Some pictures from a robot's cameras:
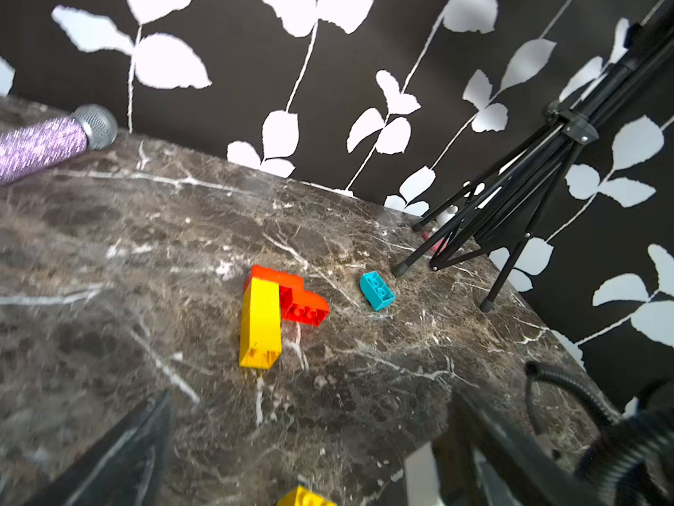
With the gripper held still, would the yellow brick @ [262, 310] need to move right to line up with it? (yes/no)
Yes.

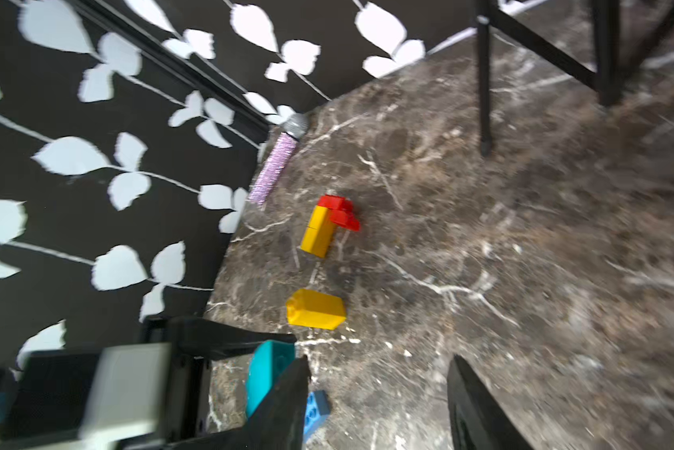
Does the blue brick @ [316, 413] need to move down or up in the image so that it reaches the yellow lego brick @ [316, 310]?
Up.

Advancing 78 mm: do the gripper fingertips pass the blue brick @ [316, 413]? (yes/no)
No.

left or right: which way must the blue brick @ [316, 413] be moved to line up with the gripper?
Right.

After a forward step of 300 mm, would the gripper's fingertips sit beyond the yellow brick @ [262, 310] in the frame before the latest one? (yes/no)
Yes.

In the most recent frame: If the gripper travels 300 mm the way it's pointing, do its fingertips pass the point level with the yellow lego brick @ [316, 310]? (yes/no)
Yes.

